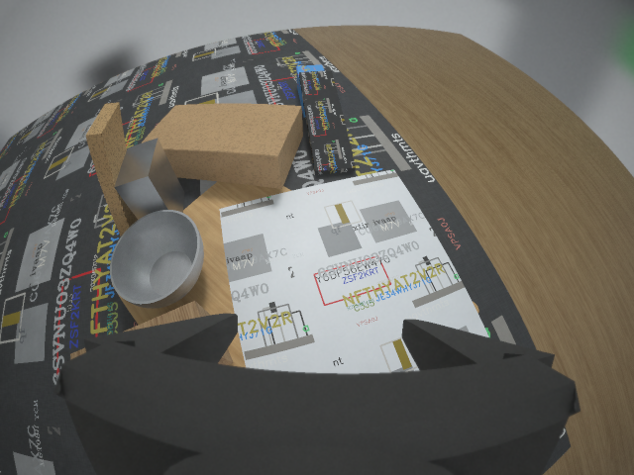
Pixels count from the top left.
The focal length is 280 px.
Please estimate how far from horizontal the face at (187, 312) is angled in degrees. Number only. 0
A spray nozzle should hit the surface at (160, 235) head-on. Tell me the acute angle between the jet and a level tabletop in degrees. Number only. 34
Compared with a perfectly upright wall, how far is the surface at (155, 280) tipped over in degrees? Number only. 89
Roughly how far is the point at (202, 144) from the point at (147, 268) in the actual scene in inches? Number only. 6
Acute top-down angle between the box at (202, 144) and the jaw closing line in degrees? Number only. 9
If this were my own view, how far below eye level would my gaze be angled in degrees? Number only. 57
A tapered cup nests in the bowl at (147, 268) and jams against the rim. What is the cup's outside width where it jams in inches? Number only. 4
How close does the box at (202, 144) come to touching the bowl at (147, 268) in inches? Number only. 3
